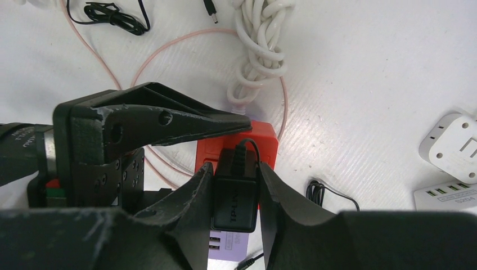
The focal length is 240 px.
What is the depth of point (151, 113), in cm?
11.4
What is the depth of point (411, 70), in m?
0.24
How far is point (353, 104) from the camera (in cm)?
25.2
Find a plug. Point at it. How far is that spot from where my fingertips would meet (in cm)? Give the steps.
Where the fingertips would meet: at (235, 164), depth ≈ 14.9 cm
Plug: at (448, 148), depth ≈ 24.0 cm
Ahead = object depth - fingertip depth = 24.0 - 14.9 = 9.1 cm
Right of the fingertips ≈ 21.2 cm
Down from the fingertips ≈ -0.4 cm
Total distance = √(ahead² + right² + down²) = √(9.1² + 21.2² + (-0.4)²) = 23.1 cm
